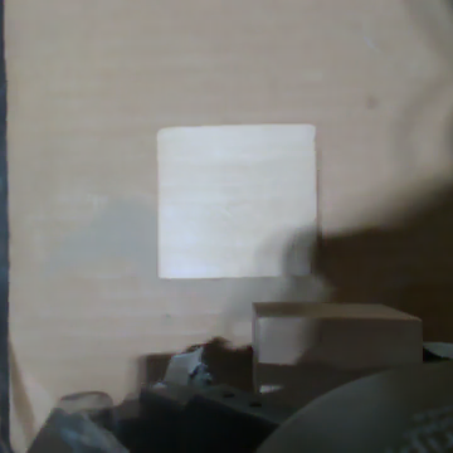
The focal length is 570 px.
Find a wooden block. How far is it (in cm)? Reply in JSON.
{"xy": [235, 169], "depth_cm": 18.0}
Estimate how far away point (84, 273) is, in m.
0.23
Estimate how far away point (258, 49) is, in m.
0.23
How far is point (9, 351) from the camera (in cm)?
23.4
